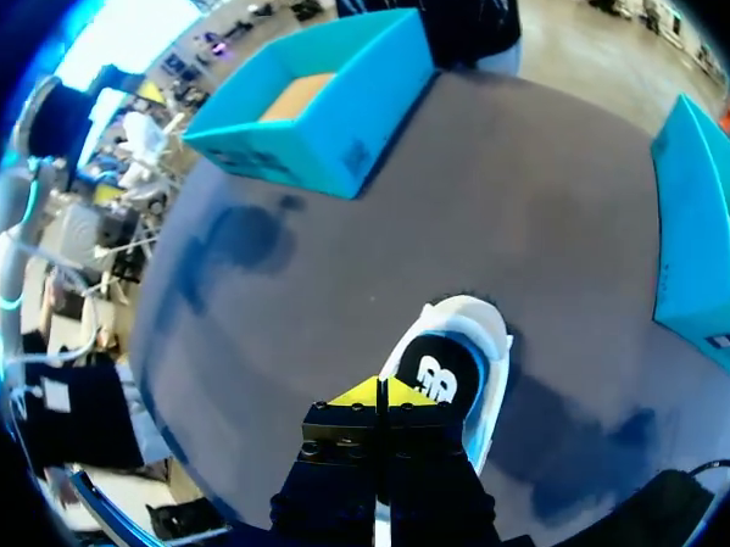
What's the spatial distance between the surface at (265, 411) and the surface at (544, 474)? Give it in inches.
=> 13.8 inches.
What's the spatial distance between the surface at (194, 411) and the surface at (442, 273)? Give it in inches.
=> 19.0 inches.
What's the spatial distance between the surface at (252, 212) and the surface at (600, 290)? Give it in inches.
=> 19.4 inches.
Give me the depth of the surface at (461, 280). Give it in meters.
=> 0.246 meters.
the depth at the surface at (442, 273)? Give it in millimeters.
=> 255 millimeters.
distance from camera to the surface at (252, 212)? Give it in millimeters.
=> 391 millimeters.
